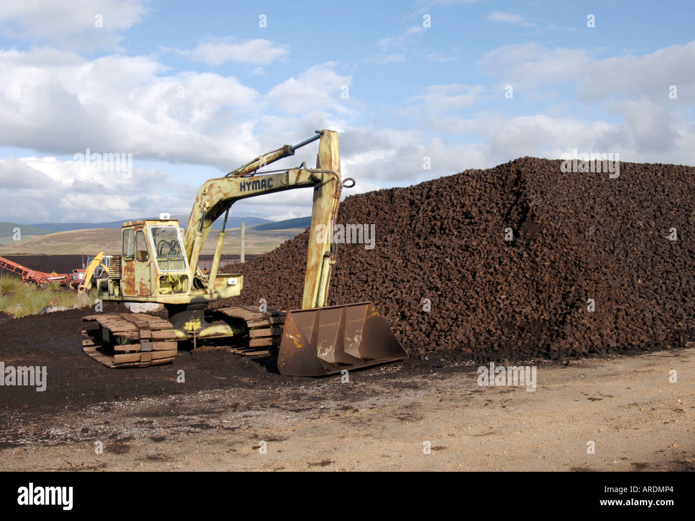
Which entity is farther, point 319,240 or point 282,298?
point 282,298

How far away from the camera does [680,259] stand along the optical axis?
14.9 m

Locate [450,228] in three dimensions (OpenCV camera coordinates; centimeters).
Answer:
(306, -96, 1668)

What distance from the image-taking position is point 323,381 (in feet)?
30.7

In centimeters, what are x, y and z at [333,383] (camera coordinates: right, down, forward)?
(-23, 201, 920)

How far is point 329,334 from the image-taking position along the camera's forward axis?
9.94 m

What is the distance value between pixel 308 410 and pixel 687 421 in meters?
4.63

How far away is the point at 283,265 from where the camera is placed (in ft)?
64.9

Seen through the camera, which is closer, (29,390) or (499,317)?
(29,390)

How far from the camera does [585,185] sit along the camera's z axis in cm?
1804

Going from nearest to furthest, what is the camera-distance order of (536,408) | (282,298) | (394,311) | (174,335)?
1. (536,408)
2. (174,335)
3. (394,311)
4. (282,298)

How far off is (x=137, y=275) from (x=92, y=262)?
1242 centimetres

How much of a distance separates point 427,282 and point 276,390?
6224 mm

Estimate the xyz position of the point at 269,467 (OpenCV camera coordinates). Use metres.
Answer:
(-0.76, 2.02, 5.48)

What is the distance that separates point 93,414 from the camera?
776cm

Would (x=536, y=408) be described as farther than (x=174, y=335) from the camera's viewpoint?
No

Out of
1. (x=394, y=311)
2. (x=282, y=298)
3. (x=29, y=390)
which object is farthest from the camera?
(x=282, y=298)

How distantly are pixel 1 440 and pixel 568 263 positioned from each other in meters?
11.7

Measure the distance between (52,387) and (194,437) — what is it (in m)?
3.92

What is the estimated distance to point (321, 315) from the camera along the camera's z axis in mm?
9756

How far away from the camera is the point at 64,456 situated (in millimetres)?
5982

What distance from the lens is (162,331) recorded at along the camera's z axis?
34.4 ft
